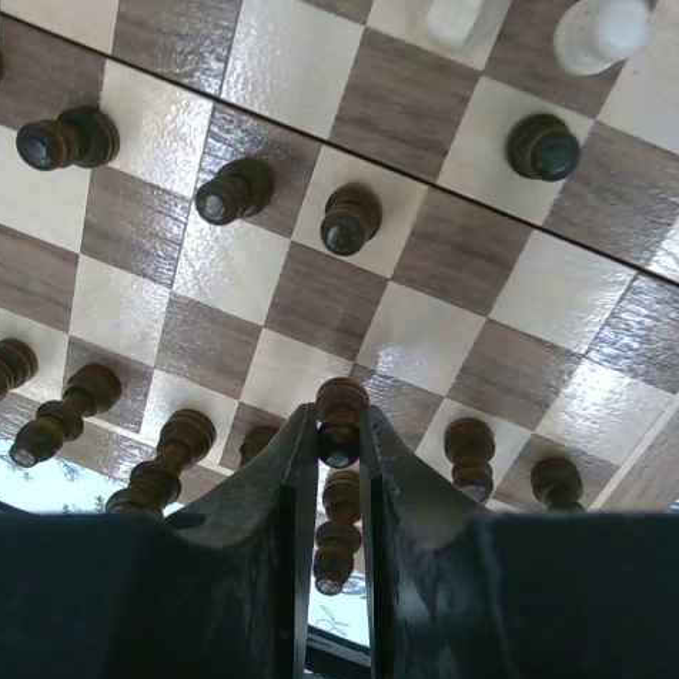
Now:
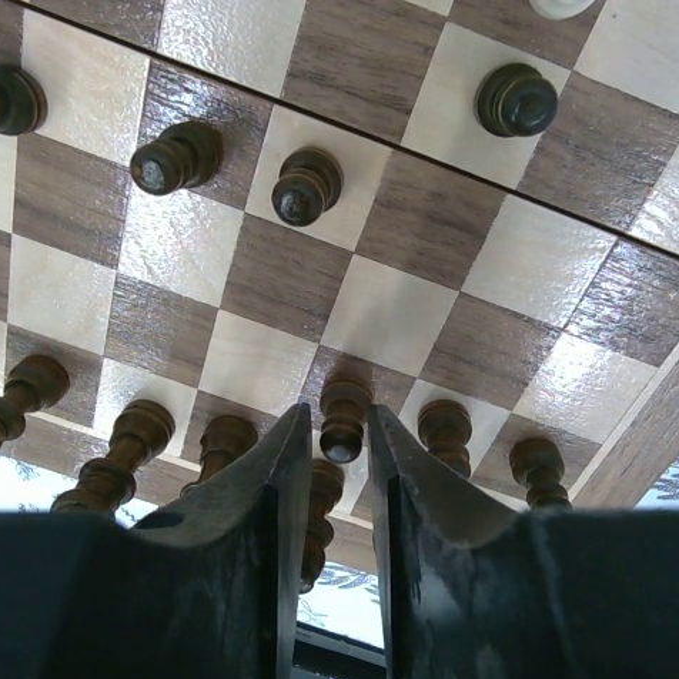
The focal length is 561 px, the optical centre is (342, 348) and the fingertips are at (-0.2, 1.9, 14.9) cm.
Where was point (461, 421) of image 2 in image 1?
[485, 439]
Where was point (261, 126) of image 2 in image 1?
[310, 164]
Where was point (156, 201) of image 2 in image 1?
[210, 228]
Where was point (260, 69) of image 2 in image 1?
[311, 114]
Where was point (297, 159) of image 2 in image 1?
[342, 194]
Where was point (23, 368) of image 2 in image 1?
[81, 376]
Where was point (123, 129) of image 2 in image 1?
[185, 163]
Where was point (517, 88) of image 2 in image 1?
[545, 139]
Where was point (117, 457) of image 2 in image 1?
[164, 460]
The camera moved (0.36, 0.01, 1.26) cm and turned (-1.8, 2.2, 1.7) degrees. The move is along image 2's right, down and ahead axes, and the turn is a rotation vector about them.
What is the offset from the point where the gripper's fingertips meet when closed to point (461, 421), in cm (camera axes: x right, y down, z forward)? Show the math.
In image 1: (485, 439)
Lens distortion: small
With the camera's turn undone = (485, 439) rotated by (1.8, -2.2, -1.7) degrees = (464, 416)
Shift in y = 416 - 421 = -5 px, too small to triangulate
Estimated depth ≈ 16.3 cm
Right of the camera = (x - centre x) · depth / focal length = (461 - 342) · 16.3 / 561 = 3.5 cm
Down from the camera = (y - centre y) · depth / focal length = (421 - 348) · 16.3 / 561 = 2.1 cm
From the fingertips = (right, down, depth) - fingertips = (3.5, 2.1, 16.3) - (-0.2, 1.9, 14.9) = (3.7, 0.2, 1.4) cm
Between the fingers? maybe
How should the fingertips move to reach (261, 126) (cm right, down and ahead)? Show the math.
In image 1: (310, 164)
Lens distortion: small
With the camera's turn undone = (310, 164) rotated by (1.8, -2.2, -1.7) degrees = (282, 145)
Shift in x = 282 - 261 = 21 px
Pixels from centre = 282 - 342 = -60 px
Depth = (focal length · move right - pixels from centre · move ahead) / shift = (561 · 0.36 - (-60) · 1.26) / 21 = (201.96 - (-75.6)) / 21 = 277.56 / 21 = 13.2 cm
Right of the camera = (x - centre x) · depth / focal length = (261 - 342) · 13.2 / 561 = -1.9 cm
Down from the camera = (y - centre y) · depth / focal length = (126 - 348) · 13.2 / 561 = -5.2 cm
From the fingertips = (right, down, depth) - fingertips = (-1.9, -5.2, 13.2) - (-0.2, 1.9, 14.9) = (-1.7, -7.1, -1.7) cm
Between the fingers? no
